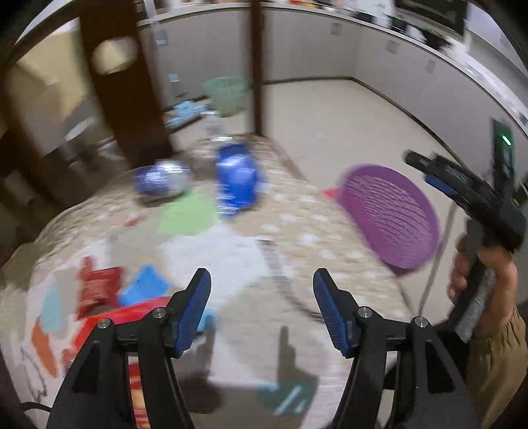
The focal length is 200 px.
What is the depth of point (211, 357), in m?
0.166
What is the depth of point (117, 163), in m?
0.654
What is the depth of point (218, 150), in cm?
27.6
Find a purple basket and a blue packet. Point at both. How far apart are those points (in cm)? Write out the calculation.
Purple basket: at (396, 219), depth ≈ 37.8 cm
Blue packet: at (237, 173), depth ≈ 25.7 cm
Offset across the image ≈ 33.5 cm
Depth offset = 37.8 - 25.7 = 12.1 cm
Straight-line distance = √(offset across the image² + depth offset²) = √(33.5² + 12.1²) = 35.6 cm
